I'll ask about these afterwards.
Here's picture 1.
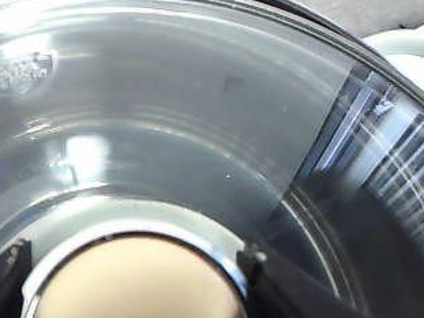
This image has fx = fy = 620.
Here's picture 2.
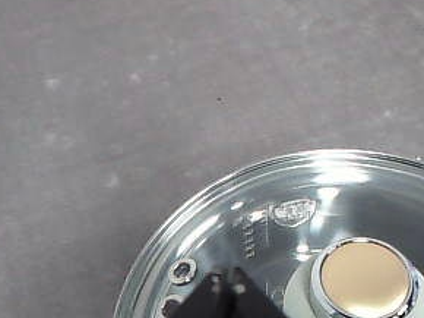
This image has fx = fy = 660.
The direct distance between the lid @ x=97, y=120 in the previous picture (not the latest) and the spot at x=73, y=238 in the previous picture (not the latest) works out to 91 mm.
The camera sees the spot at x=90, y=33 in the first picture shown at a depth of 178 mm.
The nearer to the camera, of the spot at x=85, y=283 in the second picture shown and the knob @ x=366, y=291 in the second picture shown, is the knob @ x=366, y=291 in the second picture shown.
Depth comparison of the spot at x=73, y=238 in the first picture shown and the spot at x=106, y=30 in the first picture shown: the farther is the spot at x=106, y=30 in the first picture shown.
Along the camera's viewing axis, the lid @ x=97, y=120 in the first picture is 191 mm out.
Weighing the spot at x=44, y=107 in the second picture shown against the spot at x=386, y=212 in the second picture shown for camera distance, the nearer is the spot at x=386, y=212 in the second picture shown.
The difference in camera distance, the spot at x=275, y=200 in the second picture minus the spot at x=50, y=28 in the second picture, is -291 mm.
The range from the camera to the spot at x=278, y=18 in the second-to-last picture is 187 mm.
